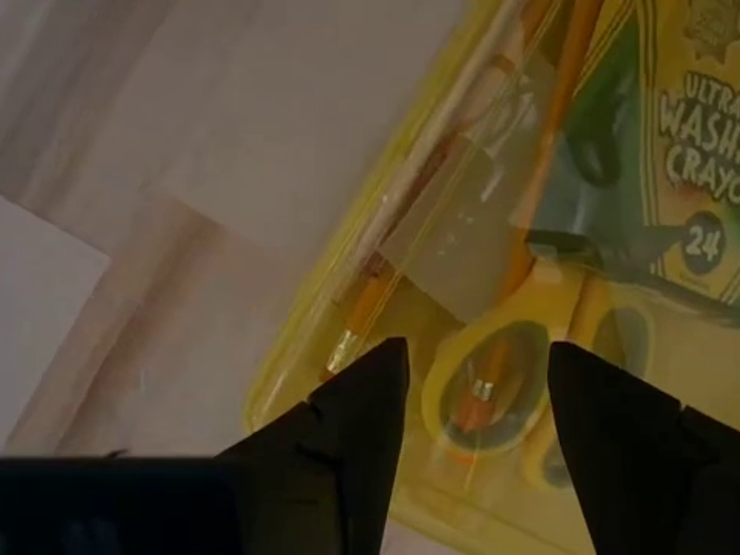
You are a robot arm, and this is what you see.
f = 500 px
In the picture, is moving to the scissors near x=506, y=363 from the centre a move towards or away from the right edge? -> Towards.
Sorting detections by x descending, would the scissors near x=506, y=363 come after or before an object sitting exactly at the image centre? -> Before.
